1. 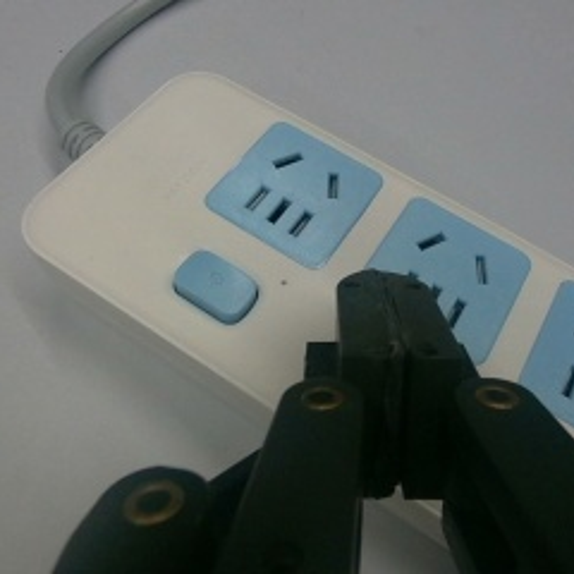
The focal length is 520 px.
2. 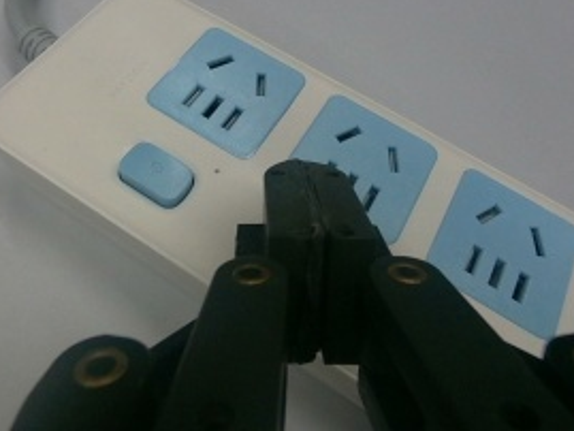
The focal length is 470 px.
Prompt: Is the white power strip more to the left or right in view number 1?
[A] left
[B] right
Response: [A] left

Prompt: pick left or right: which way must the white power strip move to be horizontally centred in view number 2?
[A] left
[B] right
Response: [B] right

